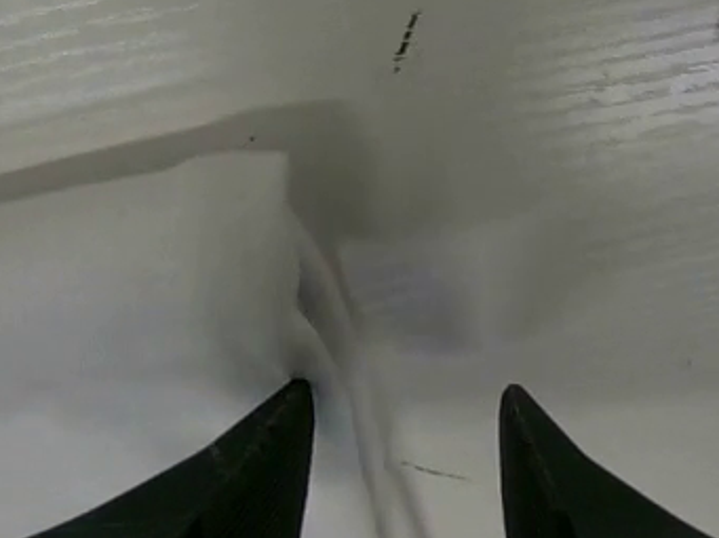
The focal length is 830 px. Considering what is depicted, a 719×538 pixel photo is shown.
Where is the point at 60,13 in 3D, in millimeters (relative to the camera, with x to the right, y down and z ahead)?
(-41, -36, 120)

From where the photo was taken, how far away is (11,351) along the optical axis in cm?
14.6

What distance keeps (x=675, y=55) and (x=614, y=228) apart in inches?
1.25

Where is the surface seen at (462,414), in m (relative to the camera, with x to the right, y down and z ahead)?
(0.021, 0.030, 0.168)

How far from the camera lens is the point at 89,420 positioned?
156 millimetres

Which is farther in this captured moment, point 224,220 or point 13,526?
point 13,526

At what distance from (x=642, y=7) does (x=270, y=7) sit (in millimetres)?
54

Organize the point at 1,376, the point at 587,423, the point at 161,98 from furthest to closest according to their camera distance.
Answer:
1. the point at 587,423
2. the point at 1,376
3. the point at 161,98

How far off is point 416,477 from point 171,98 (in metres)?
0.10

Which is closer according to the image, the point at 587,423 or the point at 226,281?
the point at 226,281

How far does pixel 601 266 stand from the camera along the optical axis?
5.77 inches

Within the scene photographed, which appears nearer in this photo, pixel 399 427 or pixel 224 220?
pixel 224 220

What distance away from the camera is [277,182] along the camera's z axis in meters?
0.13

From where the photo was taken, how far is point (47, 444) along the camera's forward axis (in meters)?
0.16

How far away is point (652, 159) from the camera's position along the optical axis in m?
0.13

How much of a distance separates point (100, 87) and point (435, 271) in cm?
6.2

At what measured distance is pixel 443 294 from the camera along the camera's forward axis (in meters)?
0.15

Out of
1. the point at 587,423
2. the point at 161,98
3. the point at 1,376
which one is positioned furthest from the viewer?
the point at 587,423

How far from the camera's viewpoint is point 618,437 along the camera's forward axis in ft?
0.57

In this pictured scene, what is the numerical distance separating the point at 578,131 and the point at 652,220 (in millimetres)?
23

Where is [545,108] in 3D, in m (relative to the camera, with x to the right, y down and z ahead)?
(0.029, -0.025, 0.129)

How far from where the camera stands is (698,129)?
13.1 centimetres

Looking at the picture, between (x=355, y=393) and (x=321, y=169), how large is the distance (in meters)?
0.05
